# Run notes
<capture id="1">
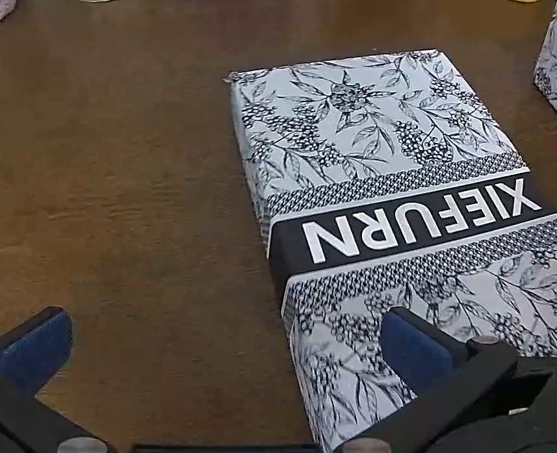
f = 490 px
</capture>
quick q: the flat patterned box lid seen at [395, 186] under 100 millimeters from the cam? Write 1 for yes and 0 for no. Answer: 0
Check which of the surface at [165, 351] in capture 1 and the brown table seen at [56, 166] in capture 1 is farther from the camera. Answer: The brown table seen at [56, 166] in capture 1.
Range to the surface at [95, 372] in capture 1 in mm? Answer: 225 millimeters.
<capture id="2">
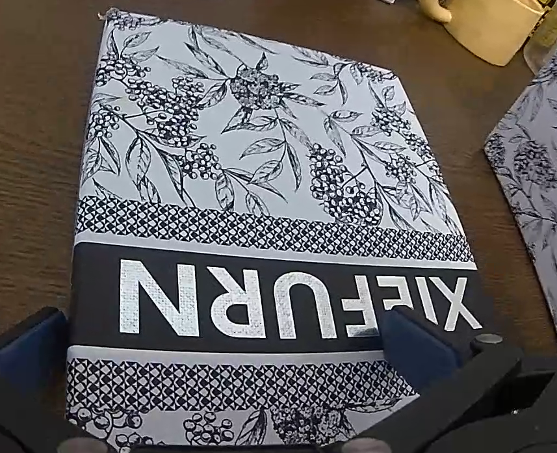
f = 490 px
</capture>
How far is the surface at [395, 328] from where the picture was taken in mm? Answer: 134 millimeters.
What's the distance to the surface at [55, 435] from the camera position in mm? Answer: 61 millimeters.
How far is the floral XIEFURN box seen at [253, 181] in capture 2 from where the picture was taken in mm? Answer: 173 millimeters.
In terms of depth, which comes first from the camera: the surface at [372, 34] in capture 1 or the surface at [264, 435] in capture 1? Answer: The surface at [264, 435] in capture 1.
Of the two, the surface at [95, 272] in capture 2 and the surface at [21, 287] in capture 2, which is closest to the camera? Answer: The surface at [95, 272] in capture 2.
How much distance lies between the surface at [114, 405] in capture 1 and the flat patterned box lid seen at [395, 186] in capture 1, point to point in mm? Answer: 180 millimeters.
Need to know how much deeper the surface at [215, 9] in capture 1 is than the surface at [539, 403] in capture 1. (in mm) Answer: 355 millimeters.
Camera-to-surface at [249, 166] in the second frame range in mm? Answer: 177 millimeters.
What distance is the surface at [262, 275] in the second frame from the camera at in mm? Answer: 150 millimeters.
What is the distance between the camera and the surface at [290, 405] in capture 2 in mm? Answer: 128 millimeters.
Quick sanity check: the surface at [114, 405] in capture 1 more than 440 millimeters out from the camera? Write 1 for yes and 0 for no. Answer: 0
